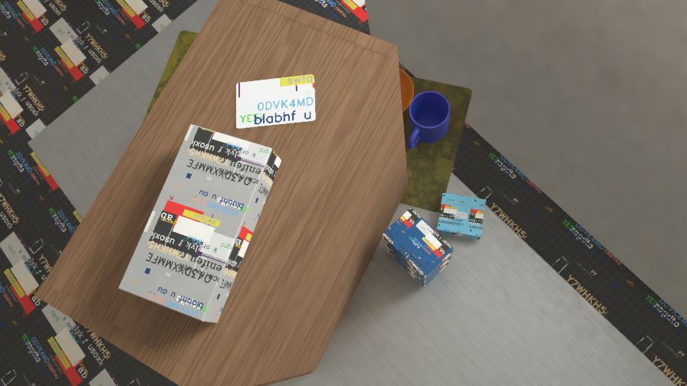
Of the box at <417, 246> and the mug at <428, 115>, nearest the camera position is the box.
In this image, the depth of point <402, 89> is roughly 108.5 centimeters.
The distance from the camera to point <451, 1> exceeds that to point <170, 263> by 81.3 centimeters.
